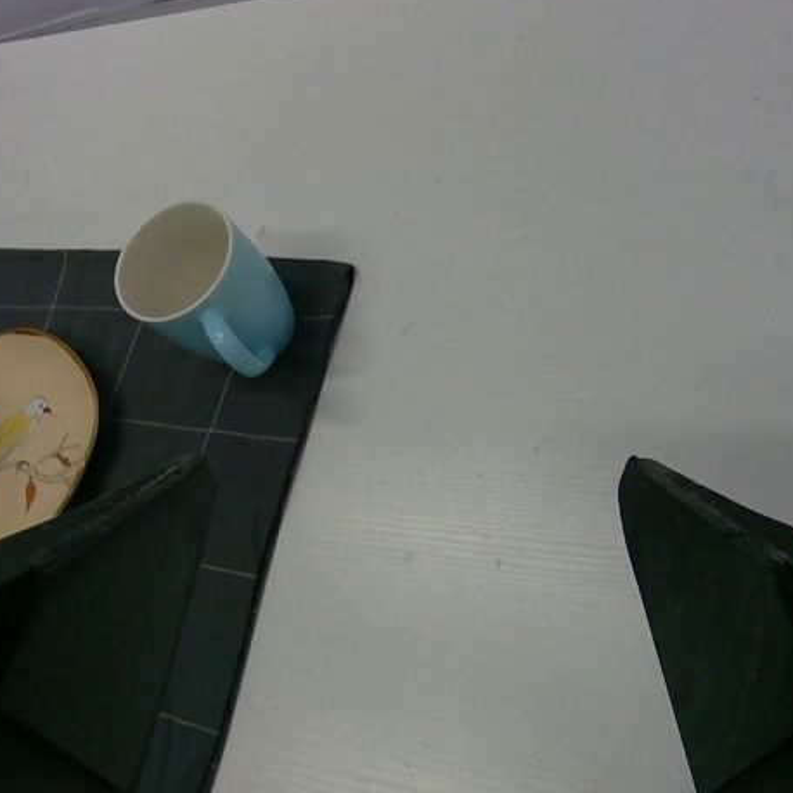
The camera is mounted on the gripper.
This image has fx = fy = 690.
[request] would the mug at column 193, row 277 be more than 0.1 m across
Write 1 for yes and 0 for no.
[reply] 0
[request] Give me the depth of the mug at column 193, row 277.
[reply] 44.0 cm from the camera.
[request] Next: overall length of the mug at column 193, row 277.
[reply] Roughly 11.4 cm.
